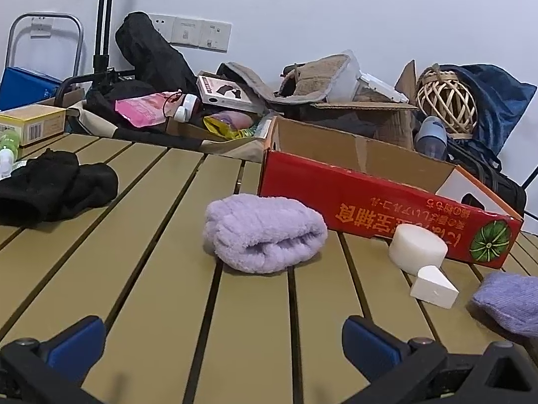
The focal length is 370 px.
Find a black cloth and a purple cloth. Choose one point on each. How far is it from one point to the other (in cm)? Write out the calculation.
Black cloth: pixel (52, 189), depth ≈ 30.3 cm
Purple cloth: pixel (256, 234), depth ≈ 28.0 cm
Gap across the image ≈ 18.1 cm
Depth gap = 30.3 - 28.0 = 2.3 cm
Total distance = √(gap across the image² + depth gap²) = √(18.1² + 2.3²) = 18.2 cm
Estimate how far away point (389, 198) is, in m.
0.36
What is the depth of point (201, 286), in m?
0.27
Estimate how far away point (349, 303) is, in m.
0.28
